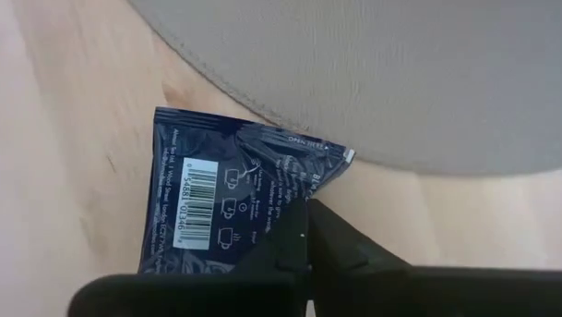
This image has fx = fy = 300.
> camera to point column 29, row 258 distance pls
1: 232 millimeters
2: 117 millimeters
2
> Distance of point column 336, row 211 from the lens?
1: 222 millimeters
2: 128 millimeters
2
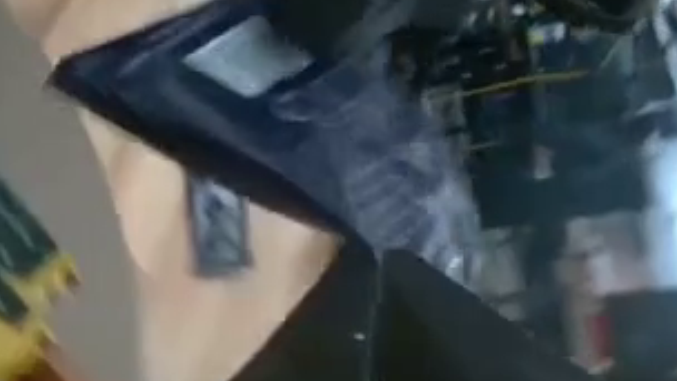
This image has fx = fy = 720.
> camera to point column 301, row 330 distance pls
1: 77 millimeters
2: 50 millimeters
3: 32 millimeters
1
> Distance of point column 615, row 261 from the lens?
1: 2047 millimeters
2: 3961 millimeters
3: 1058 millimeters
2
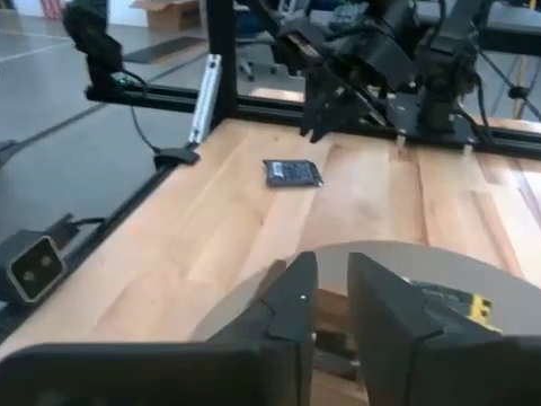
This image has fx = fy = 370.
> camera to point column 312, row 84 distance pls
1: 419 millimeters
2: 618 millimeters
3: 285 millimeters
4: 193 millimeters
1
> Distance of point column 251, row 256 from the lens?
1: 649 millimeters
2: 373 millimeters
2
